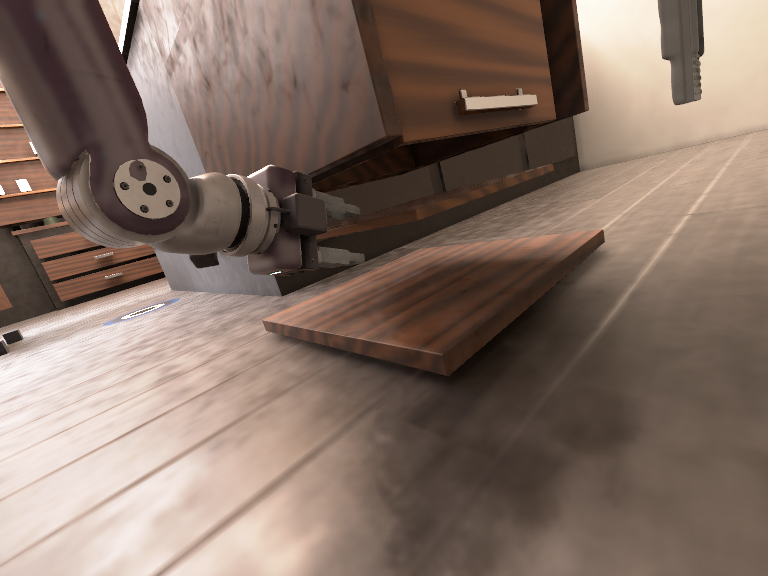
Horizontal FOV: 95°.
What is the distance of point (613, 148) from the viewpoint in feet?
7.716

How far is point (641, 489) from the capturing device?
198 millimetres

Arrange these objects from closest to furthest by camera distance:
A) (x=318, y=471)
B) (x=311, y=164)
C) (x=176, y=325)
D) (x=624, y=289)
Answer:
(x=318, y=471) → (x=311, y=164) → (x=624, y=289) → (x=176, y=325)

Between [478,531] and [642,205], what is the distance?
0.997m

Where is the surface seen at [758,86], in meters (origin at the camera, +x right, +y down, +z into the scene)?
(1.950, -1.049, 1.818)

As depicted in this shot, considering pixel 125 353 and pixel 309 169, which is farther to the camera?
pixel 125 353

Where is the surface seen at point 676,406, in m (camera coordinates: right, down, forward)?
(0.208, 0.084, 0.248)

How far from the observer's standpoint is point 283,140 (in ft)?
1.315

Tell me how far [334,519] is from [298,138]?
35.4cm

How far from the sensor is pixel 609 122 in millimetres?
2317

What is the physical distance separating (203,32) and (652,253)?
0.714 m

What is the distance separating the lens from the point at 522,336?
40.8 cm

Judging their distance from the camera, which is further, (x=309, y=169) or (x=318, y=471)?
(x=309, y=169)

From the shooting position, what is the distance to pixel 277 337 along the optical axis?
2.189ft

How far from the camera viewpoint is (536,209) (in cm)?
134.2

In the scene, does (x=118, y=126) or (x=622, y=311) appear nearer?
(x=118, y=126)

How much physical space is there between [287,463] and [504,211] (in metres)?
1.472

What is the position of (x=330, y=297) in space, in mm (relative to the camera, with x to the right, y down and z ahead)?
(-107, 19, 699)

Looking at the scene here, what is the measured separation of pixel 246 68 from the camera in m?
0.402

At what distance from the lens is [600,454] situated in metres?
0.228

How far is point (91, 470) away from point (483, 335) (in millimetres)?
455

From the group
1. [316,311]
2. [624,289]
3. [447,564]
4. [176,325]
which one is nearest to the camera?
[447,564]

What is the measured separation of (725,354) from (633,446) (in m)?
0.140
